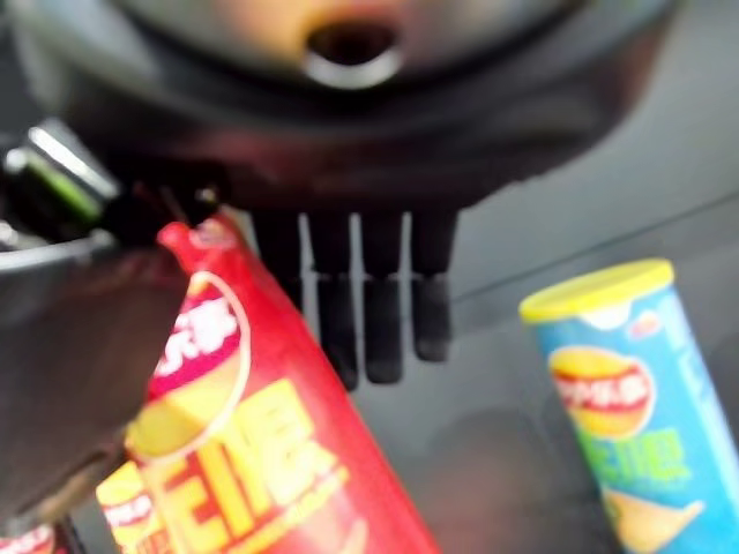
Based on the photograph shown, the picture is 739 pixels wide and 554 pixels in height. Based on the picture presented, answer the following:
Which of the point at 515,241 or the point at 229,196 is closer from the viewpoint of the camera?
the point at 229,196

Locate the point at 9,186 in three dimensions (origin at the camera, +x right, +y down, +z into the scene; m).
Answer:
(-0.063, -0.018, 0.060)

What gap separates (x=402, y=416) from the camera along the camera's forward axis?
364mm

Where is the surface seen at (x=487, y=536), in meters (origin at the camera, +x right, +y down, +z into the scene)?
(0.116, 0.240, 0.341)

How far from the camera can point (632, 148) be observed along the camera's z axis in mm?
304

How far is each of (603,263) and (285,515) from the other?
33.4 centimetres

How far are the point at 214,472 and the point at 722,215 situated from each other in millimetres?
403

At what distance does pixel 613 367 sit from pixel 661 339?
0.026m

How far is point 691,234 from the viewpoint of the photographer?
294mm

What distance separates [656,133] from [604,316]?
22.7 centimetres

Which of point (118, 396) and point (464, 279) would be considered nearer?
point (118, 396)

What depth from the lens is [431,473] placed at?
35.9 cm

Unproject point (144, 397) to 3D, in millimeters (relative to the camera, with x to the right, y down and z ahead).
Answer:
(-50, 24, 78)

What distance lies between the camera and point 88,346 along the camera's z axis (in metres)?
0.062

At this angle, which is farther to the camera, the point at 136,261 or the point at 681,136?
the point at 681,136

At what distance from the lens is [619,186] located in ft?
1.008

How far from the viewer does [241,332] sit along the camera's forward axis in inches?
3.53

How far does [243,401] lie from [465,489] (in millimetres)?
341

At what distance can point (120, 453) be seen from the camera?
0.290 ft

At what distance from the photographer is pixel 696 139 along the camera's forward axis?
0.956 feet

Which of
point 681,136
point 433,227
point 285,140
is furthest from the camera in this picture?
point 681,136

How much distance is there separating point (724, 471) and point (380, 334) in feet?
0.647

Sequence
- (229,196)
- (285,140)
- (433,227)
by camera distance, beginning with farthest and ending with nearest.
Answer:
(433,227) → (229,196) → (285,140)
